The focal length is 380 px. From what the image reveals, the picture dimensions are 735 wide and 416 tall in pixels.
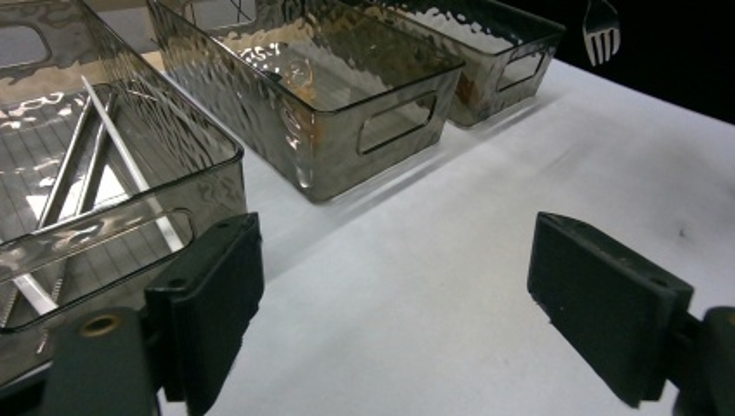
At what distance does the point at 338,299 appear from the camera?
22.1 centimetres

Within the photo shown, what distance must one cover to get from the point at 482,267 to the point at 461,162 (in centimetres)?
11.8

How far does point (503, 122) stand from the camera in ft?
1.297

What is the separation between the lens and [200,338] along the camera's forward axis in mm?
64

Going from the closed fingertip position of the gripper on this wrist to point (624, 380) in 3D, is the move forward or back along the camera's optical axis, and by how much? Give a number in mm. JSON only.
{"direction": "back", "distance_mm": 43}

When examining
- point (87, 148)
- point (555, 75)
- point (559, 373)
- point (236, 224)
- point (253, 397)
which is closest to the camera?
point (236, 224)

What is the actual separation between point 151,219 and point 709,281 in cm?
35.8

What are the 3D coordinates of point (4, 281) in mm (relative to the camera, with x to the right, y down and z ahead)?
(-137, 28, 141)

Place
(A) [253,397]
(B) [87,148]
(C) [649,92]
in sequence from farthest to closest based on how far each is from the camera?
(C) [649,92], (B) [87,148], (A) [253,397]

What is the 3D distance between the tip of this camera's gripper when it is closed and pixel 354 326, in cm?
11.4

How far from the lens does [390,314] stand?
0.218 metres

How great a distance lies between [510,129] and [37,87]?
43.8 cm

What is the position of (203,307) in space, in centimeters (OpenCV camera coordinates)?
(-2.9, 1.7, 6.5)

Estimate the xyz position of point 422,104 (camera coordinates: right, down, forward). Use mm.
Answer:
(45, -85, 309)

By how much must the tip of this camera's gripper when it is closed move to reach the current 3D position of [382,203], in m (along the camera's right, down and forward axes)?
(0.002, -0.011, 0.171)

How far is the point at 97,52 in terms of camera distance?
1.091 ft

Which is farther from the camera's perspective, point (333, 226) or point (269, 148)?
point (269, 148)

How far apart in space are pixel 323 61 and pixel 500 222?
27.8 cm

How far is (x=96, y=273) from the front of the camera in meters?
0.212

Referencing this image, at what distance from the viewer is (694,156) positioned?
39.1 centimetres

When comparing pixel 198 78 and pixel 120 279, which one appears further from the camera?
pixel 198 78

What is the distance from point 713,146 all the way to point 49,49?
0.659 m

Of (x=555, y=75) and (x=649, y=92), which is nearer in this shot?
(x=555, y=75)

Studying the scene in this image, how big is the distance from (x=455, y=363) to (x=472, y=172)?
0.175 meters

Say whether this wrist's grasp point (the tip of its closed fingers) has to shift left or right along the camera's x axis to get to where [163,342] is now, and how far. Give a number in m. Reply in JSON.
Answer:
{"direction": "left", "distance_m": 0.044}

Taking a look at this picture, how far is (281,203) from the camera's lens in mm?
272

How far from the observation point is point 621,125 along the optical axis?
42.2 centimetres
